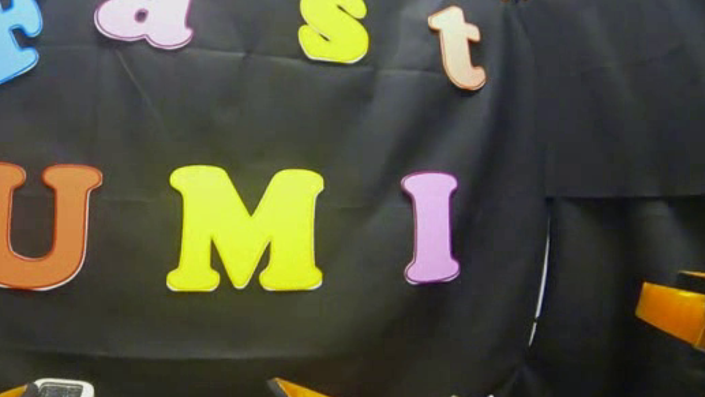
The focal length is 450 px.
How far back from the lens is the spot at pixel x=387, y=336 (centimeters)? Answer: 84.3 centimeters
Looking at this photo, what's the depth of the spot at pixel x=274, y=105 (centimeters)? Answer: 72.6 centimeters
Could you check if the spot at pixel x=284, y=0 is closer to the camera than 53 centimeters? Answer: no
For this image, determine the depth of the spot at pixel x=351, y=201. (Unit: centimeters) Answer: 79.2 centimeters
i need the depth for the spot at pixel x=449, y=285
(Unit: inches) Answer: 36.1 inches
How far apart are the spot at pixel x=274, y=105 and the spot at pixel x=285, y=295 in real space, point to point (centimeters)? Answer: 37.4 centimeters
